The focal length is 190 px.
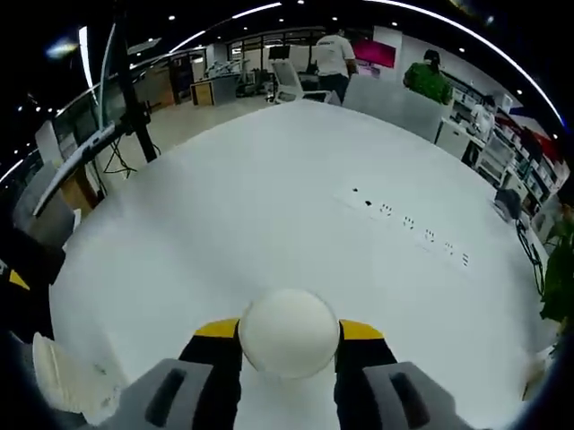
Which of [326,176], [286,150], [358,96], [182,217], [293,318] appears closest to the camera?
[293,318]

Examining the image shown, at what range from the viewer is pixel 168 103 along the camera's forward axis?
4.011 meters

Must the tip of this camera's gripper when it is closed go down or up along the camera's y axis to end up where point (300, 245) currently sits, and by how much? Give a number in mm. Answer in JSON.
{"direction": "up", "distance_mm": 36}

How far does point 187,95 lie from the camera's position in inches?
159.04

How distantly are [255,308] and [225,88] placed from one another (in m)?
4.982

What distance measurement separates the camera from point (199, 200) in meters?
0.283

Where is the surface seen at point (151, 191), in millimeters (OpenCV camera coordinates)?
(-279, -79, 306)

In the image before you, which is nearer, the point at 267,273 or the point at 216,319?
the point at 216,319

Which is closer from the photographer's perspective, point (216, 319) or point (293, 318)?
point (293, 318)

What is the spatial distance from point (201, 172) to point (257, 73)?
17.763 feet

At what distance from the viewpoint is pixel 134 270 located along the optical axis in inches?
7.65

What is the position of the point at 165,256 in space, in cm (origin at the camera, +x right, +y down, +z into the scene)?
(-16.3, 3.6, 21.2)

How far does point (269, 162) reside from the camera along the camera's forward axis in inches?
13.85

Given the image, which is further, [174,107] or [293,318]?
[174,107]

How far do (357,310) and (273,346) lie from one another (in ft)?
0.426

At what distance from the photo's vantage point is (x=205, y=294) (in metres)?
0.184

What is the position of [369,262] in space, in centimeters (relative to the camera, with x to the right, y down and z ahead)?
(9.9, 4.1, 21.2)

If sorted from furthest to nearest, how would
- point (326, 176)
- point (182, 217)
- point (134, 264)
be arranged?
point (326, 176) > point (182, 217) > point (134, 264)

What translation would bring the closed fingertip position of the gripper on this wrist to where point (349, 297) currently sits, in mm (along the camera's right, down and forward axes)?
(54, 18, 57)

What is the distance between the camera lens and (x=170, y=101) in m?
4.009

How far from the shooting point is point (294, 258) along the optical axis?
0.216 meters

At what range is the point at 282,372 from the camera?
7.1cm

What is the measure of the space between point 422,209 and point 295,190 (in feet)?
0.776

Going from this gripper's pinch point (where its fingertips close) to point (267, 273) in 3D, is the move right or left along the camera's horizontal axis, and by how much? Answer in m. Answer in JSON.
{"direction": "left", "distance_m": 0.033}

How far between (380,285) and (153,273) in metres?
0.281

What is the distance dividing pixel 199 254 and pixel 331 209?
0.631 ft

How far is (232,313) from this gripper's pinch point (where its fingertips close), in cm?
8.6
